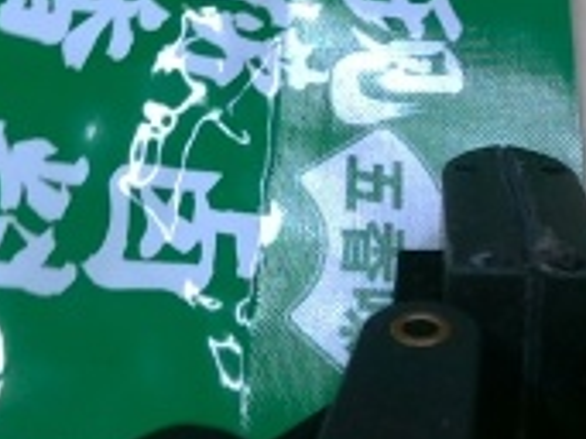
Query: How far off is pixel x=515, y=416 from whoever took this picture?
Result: 7.6 cm from the camera.
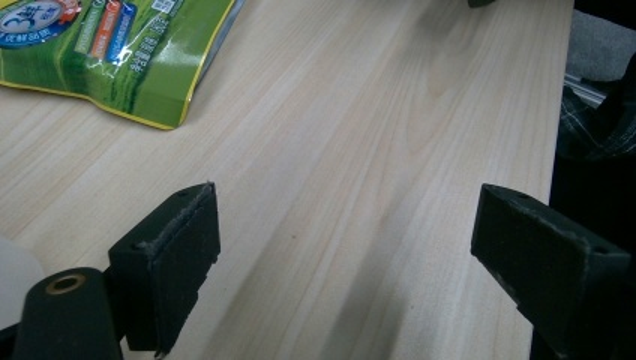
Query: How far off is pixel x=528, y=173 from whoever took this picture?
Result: 16.4 cm from the camera.
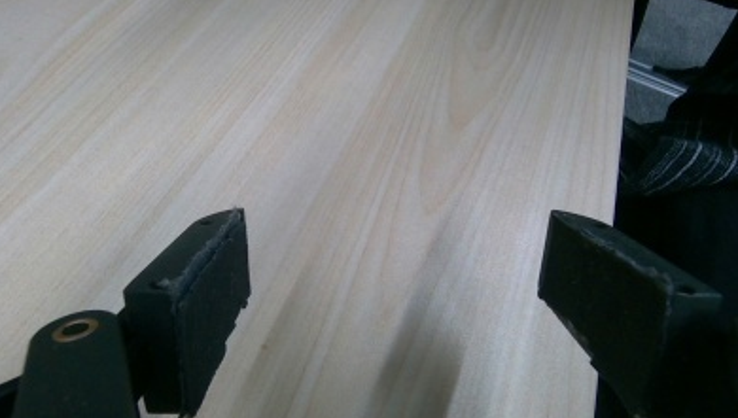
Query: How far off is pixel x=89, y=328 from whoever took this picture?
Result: 6.1 cm from the camera.
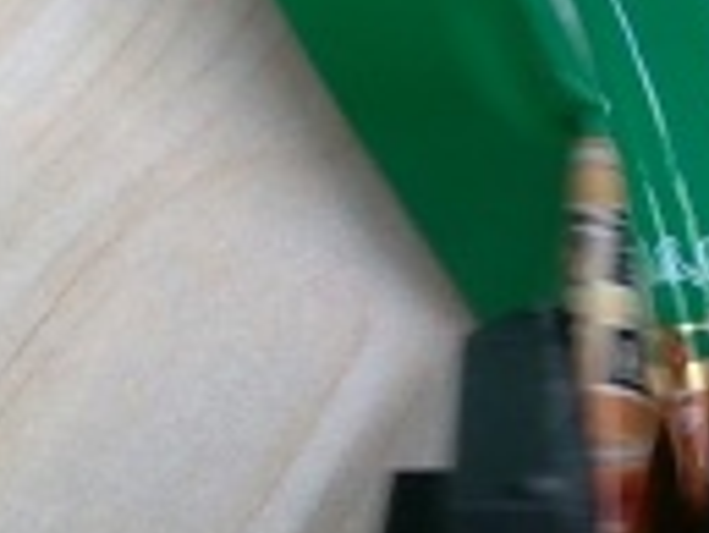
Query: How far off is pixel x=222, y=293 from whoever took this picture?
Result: 12.4 cm from the camera.
